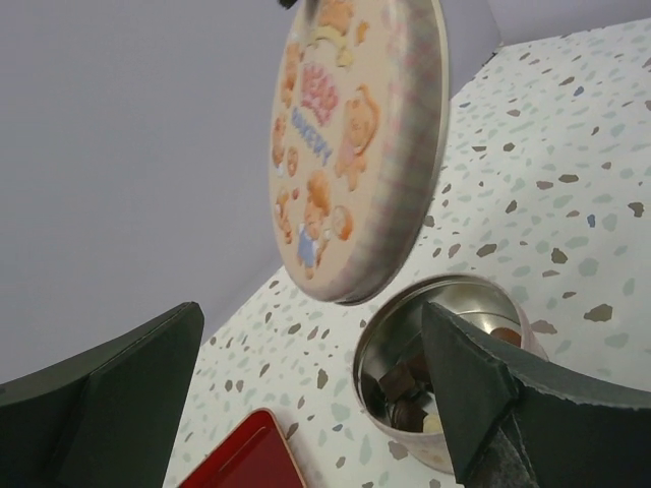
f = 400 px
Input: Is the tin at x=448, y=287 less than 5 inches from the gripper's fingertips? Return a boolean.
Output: false
